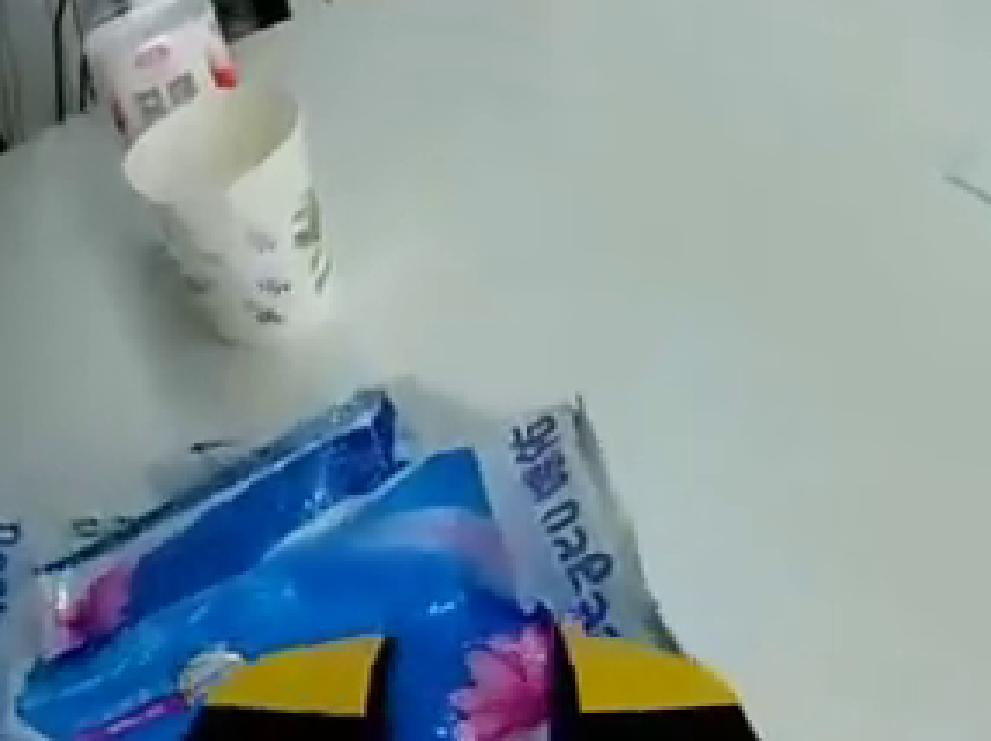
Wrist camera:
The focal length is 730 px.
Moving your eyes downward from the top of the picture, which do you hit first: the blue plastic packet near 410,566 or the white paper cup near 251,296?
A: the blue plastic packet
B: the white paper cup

B

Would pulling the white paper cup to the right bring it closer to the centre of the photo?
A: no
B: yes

B

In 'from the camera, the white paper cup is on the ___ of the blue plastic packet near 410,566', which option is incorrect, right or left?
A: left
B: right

B

